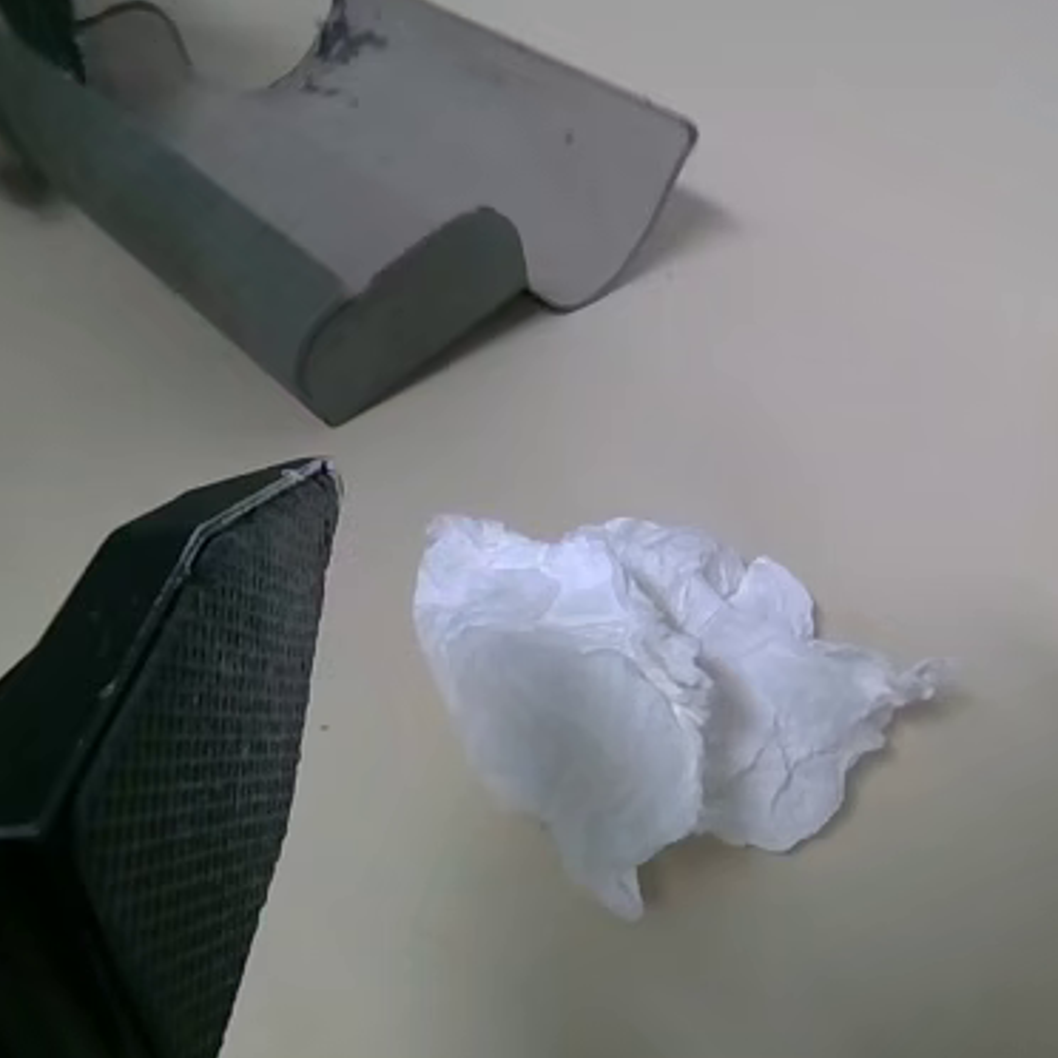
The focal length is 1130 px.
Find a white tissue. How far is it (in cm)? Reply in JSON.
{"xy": [641, 684], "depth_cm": 15.5}
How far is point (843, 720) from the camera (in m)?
0.176
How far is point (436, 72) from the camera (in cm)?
34.1
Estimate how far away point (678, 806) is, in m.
0.148
